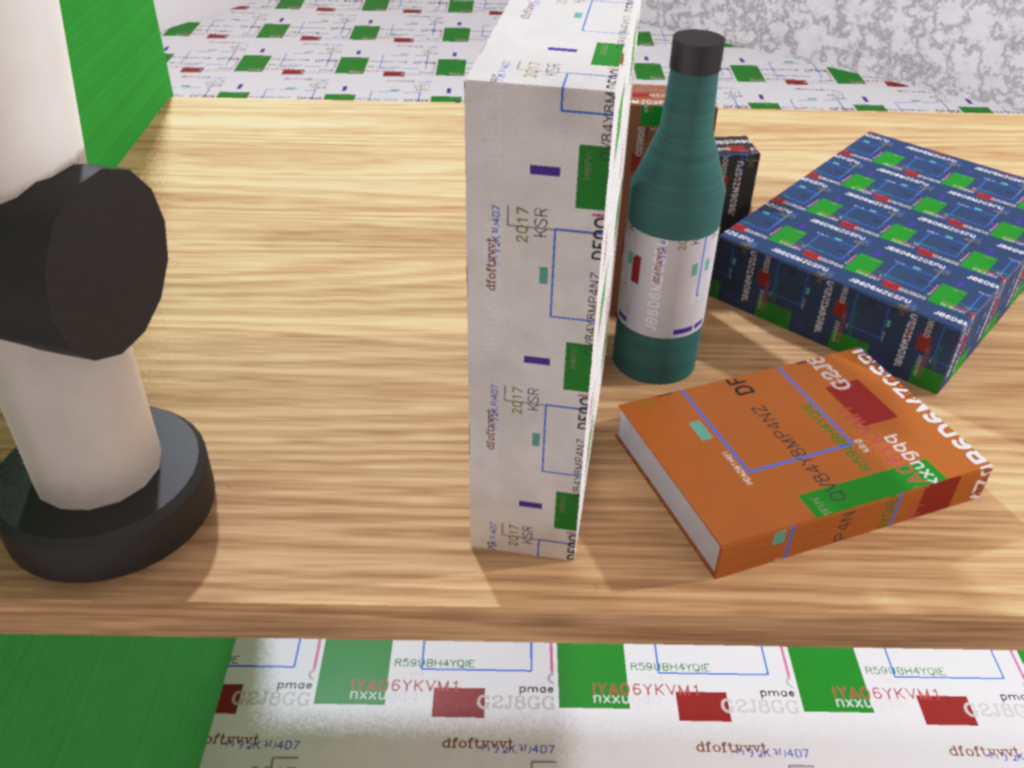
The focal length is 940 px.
depth of the spot at (412, 419): 625 mm
the box near (883, 256) or the book near (796, 459) farther away: the box
the bottle near (673, 222) camera depth: 579 mm
the spot at (144, 270) z-depth: 462 mm
the spot at (24, 398) or the spot at (836, 158) farther away: the spot at (836, 158)
the spot at (756, 741) z distance from camera: 1238 mm
